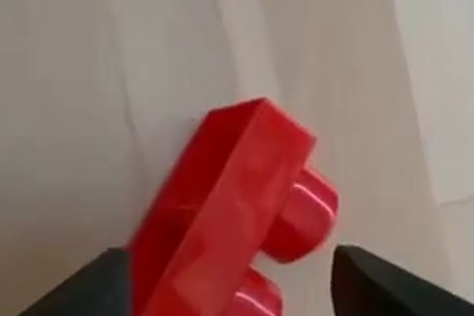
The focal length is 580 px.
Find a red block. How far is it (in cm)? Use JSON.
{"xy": [245, 201], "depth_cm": 13.9}
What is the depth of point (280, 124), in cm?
14.3
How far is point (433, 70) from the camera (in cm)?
19.2
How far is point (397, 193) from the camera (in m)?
0.184
